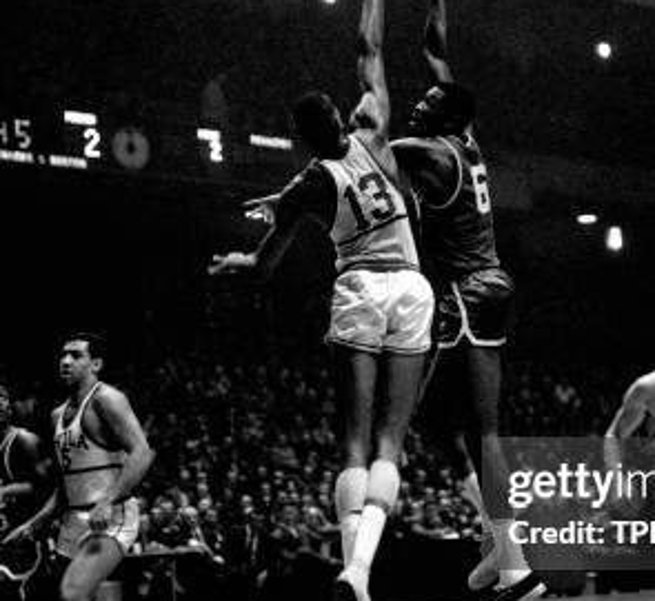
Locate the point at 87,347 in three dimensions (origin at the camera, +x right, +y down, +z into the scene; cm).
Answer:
(-136, 27, 947)

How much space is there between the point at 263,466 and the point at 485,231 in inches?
589

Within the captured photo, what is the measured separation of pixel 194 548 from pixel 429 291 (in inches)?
428

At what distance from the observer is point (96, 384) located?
9.43 meters

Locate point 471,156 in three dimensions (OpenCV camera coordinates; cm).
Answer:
(63, -63, 725)

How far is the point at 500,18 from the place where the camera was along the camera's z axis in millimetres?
32921

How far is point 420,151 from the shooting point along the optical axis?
276 inches

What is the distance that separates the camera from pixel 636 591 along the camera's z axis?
2145cm

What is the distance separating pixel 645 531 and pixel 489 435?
15.1m

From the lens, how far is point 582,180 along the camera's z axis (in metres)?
31.4

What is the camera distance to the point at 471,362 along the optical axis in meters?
7.23

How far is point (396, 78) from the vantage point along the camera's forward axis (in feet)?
95.8

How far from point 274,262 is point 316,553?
12165 millimetres

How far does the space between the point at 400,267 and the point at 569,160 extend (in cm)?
2503

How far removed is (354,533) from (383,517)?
14 cm

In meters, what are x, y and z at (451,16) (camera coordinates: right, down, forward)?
(2.41, -5.51, 32.13)

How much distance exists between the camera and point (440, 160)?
23.1ft

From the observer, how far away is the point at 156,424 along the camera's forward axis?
22.5m
